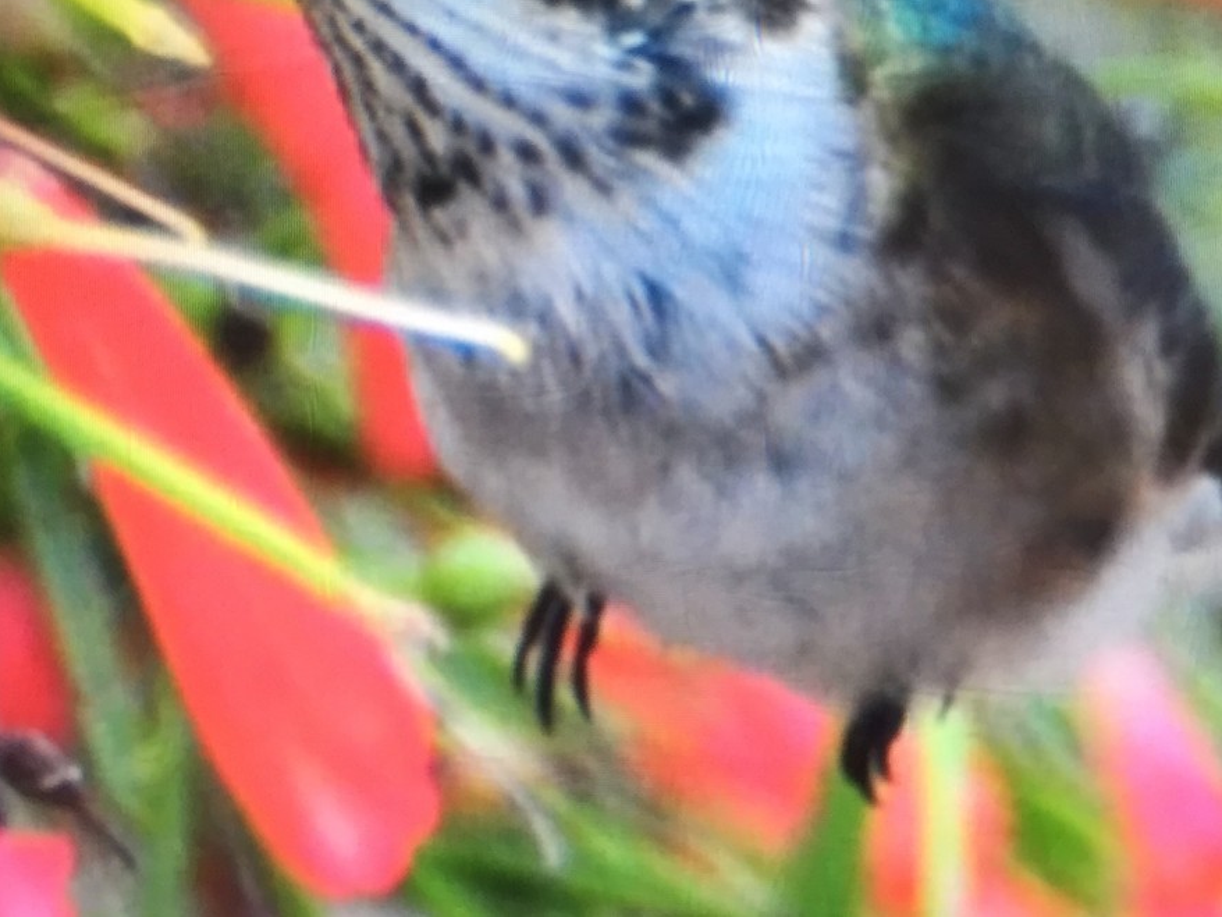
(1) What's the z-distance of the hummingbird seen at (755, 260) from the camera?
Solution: Roughly 6.7 inches.
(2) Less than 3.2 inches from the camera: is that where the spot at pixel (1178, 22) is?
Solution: No
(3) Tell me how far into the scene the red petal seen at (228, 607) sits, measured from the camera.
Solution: About 6.5 inches.
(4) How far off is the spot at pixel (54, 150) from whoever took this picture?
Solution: Estimated at 6.5 inches.
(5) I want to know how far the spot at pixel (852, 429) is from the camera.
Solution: Somewhere near 6.7 inches.
